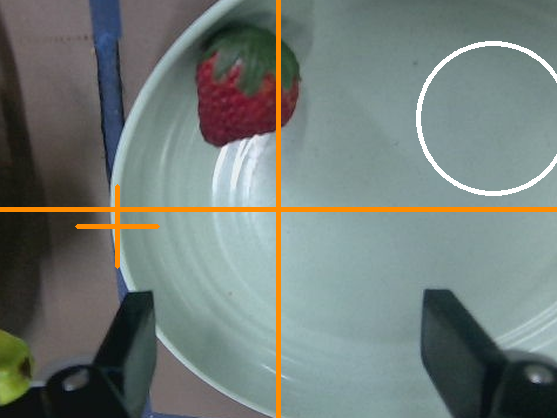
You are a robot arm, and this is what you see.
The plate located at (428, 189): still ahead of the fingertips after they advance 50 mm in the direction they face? no
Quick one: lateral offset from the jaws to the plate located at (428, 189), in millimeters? 49 mm to the right
